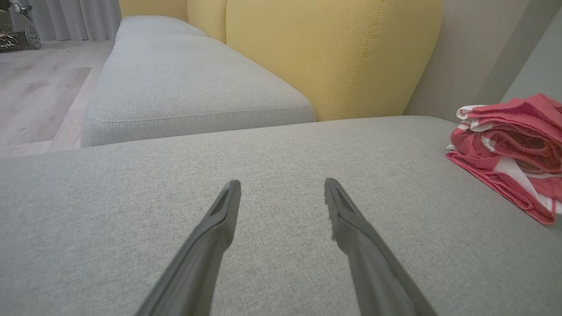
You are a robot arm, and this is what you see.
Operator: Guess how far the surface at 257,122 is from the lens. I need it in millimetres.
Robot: I'd say 524 mm.
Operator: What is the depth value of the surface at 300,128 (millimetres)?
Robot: 380 mm from the camera.
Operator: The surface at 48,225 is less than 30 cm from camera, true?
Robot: yep
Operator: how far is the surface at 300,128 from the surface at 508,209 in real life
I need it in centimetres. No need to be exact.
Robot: Just about 30 cm.
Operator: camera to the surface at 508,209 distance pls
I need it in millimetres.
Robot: Maybe 254 mm.
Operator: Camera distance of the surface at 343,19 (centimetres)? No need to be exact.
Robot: Close to 54 cm.
